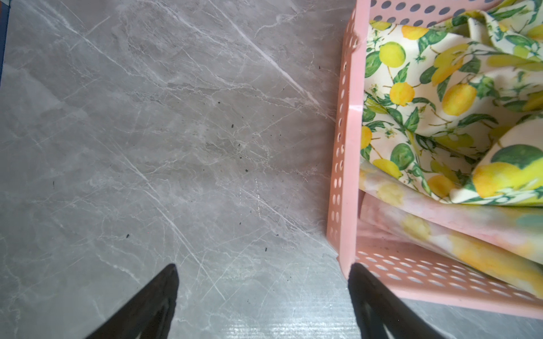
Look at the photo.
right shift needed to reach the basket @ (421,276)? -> Yes.
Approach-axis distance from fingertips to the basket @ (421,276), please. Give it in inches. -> 1.5 in.
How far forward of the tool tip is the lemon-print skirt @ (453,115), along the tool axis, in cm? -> 12.6 cm.
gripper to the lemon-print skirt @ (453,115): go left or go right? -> Right.
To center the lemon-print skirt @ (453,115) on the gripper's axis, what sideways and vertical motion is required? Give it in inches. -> Right 7.3 in, up 1.8 in.
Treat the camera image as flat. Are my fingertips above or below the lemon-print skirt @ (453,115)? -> Below.
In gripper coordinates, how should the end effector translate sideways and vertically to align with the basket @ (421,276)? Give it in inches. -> Right 5.0 in, down 2.2 in.
